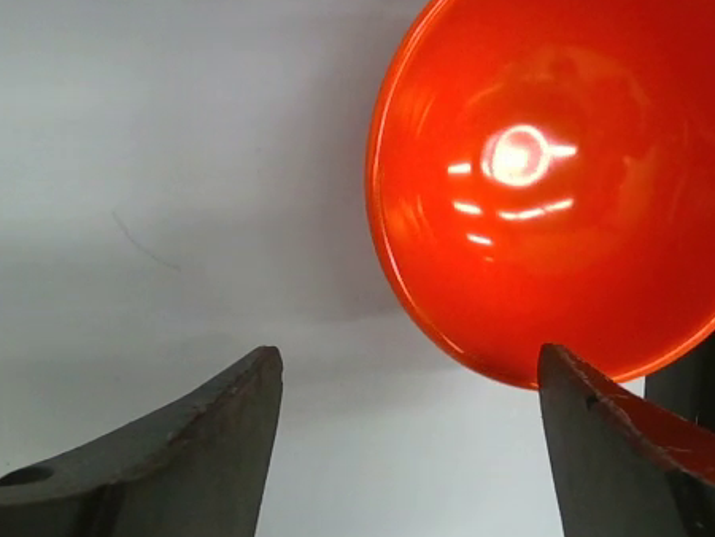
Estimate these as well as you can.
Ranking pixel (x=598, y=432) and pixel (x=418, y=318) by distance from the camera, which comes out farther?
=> pixel (x=418, y=318)
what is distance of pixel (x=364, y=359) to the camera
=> 20.8 centimeters
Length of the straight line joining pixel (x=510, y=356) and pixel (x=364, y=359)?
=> 6.4 centimeters
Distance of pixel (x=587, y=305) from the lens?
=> 16.9 centimeters
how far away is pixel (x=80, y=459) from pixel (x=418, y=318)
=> 7.6 centimeters
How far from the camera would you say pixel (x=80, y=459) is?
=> 8.5 centimeters
